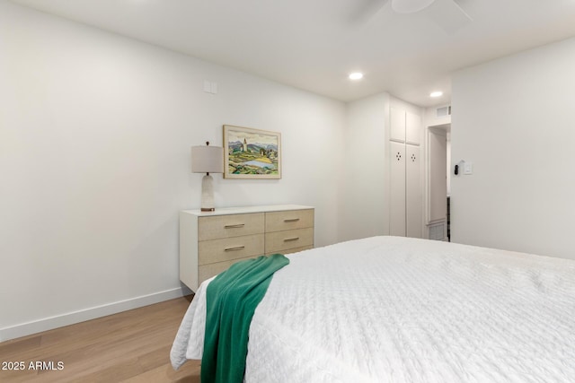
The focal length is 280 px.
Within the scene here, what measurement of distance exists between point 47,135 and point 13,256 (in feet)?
2.93

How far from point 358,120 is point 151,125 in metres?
2.78

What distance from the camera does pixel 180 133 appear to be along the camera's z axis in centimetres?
268

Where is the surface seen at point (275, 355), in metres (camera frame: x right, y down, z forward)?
(-0.04, 0.49, 0.83)

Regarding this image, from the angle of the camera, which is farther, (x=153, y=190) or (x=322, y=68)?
(x=322, y=68)

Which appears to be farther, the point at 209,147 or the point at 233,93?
the point at 233,93

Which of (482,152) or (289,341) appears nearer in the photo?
(289,341)

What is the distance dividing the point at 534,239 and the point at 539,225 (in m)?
0.13

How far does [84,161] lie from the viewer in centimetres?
222

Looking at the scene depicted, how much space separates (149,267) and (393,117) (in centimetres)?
348

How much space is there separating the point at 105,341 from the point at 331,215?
2960mm

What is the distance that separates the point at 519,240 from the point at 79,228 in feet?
12.7

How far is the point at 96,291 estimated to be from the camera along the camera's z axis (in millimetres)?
2279

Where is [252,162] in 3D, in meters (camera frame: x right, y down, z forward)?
(-0.39, -0.33, 3.16)

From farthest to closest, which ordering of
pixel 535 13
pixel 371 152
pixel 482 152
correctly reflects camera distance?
pixel 371 152 → pixel 482 152 → pixel 535 13

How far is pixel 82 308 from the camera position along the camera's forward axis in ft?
7.27

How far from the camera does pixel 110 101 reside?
2.32 metres

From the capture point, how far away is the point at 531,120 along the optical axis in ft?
8.45

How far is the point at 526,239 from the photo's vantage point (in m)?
2.60

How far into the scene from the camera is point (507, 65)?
2.72 meters

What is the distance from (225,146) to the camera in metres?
2.94

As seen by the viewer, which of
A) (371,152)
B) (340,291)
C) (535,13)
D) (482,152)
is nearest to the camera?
(340,291)

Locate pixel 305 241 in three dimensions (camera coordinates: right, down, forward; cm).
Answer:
(19, 55, 304)
